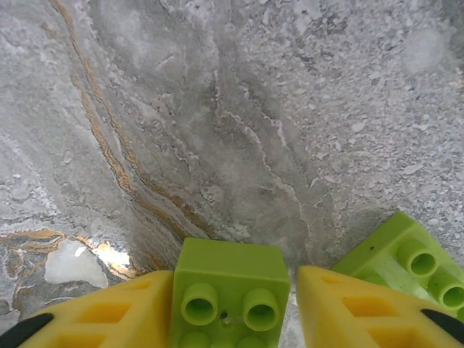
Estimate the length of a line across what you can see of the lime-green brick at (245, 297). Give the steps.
True size ~ 3.1 cm
Endpoints: (173, 292), (286, 301)
Size in pixels = sqrt((286 - 173)**2 + (301 - 292)**2) = 113 px
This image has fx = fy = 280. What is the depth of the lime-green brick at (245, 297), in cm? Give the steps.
Distance from the camera = focal length * true size / size in pixels = 280 * 3.1 / 113 = 7.7 cm
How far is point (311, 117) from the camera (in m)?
0.084
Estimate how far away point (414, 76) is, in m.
0.081
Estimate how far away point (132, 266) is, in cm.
9.5
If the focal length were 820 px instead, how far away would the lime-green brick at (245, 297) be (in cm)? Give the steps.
Distance from the camera = focal length * true size / size in pixels = 820 * 3.1 / 113 = 22.5 cm
